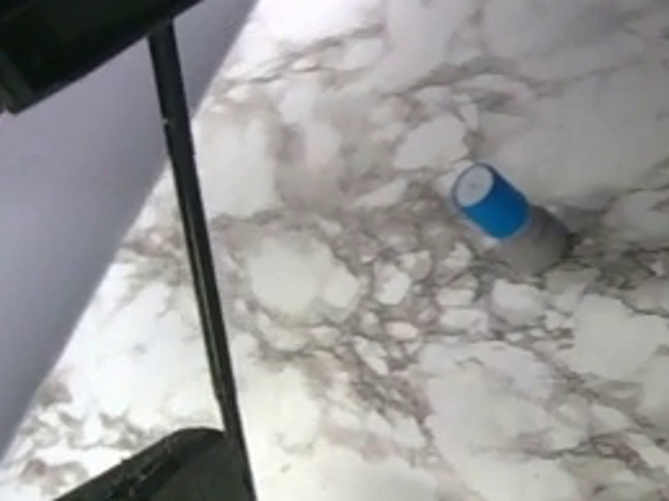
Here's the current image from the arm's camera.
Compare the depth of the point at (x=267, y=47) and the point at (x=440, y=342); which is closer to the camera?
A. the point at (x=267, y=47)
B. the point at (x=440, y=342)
B
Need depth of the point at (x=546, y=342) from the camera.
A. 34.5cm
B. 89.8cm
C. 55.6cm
C
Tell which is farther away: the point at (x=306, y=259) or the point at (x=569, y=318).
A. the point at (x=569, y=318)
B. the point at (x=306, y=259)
B
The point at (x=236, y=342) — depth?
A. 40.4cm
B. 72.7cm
B
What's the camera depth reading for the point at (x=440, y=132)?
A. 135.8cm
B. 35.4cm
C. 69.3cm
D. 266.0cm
C
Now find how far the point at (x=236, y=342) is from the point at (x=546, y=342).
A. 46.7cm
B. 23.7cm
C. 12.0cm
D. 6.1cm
B
